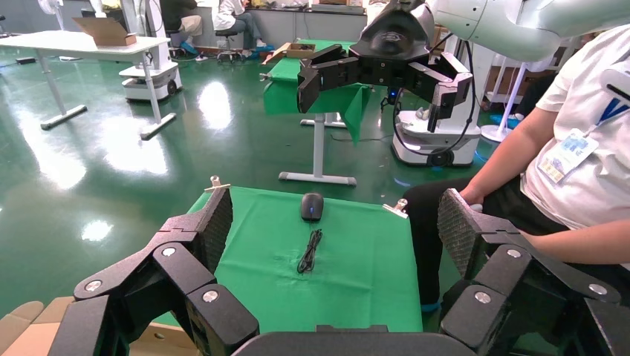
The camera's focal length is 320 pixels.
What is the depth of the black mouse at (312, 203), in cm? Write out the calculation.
Actual size ≈ 7.9 cm
Edges: (312, 193), (312, 221)
Size in pixels = 221 - 193 = 28 px
Distance = focal length × actual size / size in pixels = 320 × 7.9 / 28 = 90.3 cm
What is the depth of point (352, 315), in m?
0.63
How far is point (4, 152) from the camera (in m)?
2.56
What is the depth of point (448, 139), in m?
2.42
